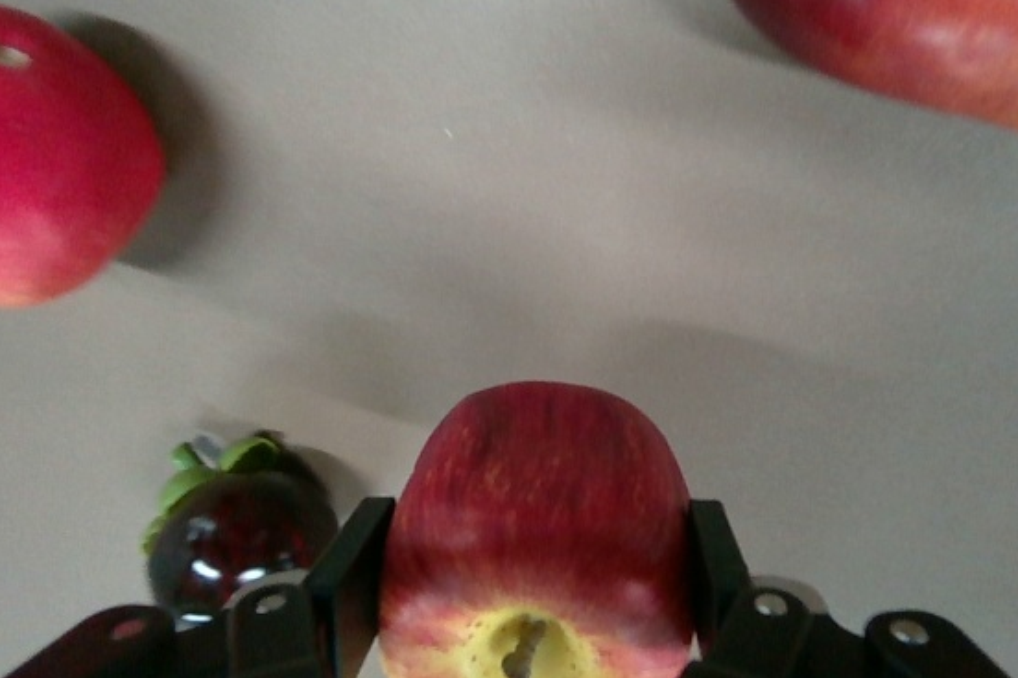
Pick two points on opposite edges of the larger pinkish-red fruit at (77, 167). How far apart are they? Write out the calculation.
Actual size ~ 6.6 cm
Edges: (77, 41), (77, 286)
Size in the image = 286 - 41 = 245 px
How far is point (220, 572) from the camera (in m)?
0.23
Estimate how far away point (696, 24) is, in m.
0.19
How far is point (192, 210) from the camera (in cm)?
23.3
